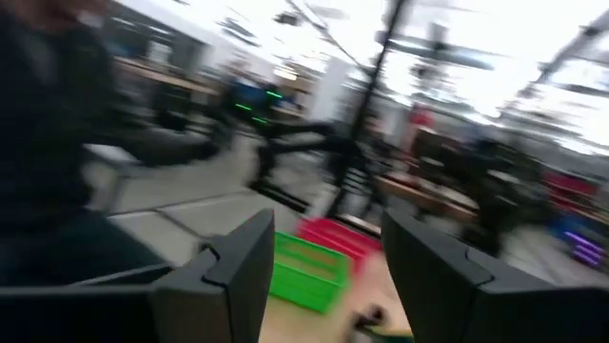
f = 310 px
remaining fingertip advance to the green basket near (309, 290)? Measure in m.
0.256 meters
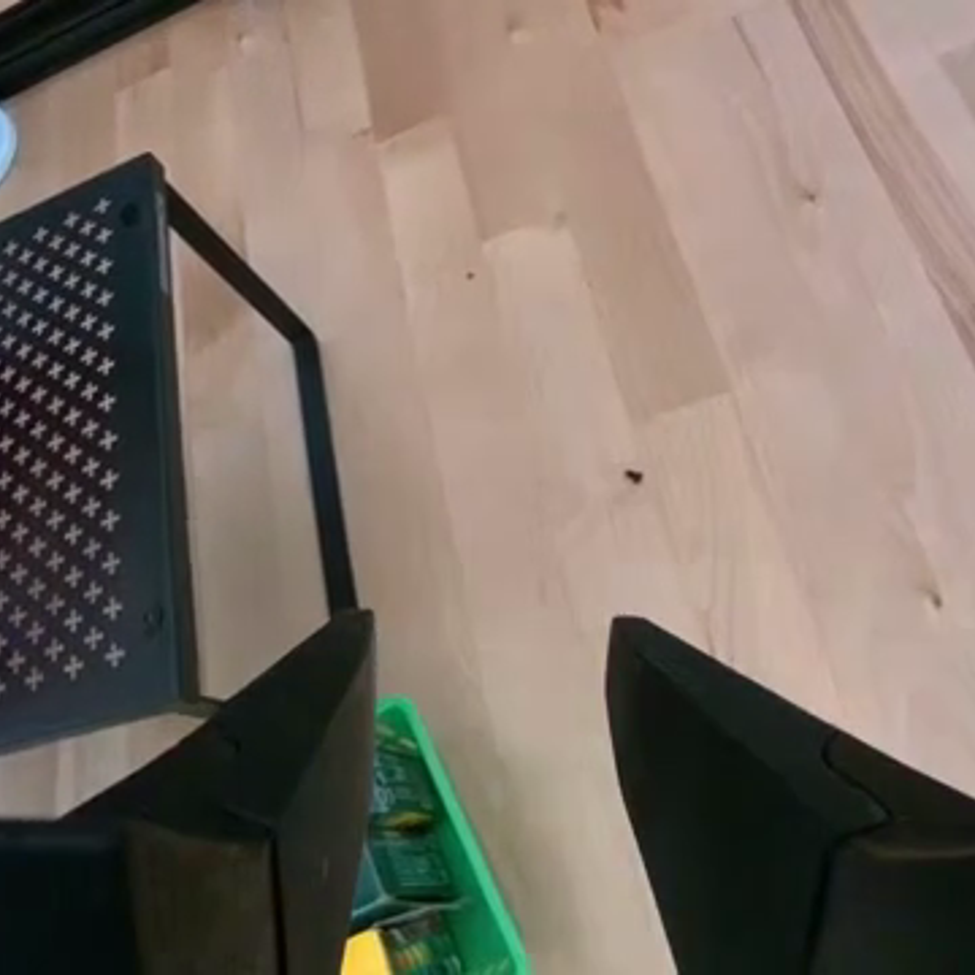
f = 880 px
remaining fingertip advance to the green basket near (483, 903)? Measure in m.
0.151 meters
